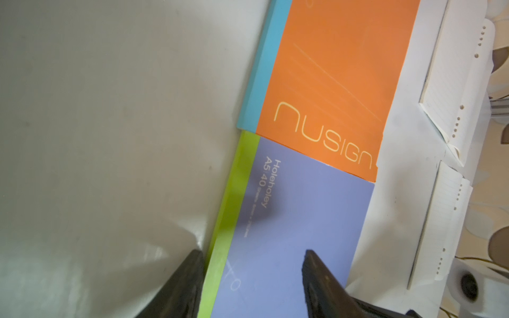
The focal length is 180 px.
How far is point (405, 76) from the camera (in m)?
0.188
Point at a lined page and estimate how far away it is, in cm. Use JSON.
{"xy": [441, 229], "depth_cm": 34.4}
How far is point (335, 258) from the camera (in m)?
0.166
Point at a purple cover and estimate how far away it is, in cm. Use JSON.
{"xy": [305, 208], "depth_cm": 13.4}
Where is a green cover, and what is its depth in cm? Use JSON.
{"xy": [248, 141], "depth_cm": 9.9}
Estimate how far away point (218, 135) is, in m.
0.093
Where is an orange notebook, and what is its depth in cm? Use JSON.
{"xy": [331, 53], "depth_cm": 12.0}
